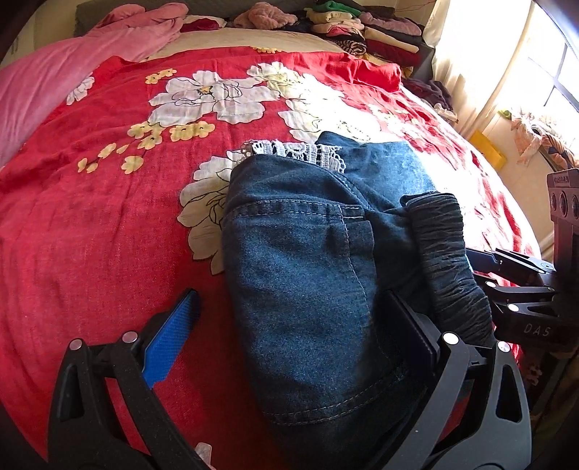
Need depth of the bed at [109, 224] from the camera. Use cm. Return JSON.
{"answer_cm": 11.8}
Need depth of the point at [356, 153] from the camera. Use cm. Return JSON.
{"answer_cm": 15.4}
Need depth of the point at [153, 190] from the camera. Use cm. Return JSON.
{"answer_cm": 14.0}
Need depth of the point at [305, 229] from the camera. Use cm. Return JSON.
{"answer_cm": 9.9}
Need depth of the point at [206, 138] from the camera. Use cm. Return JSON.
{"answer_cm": 17.7}
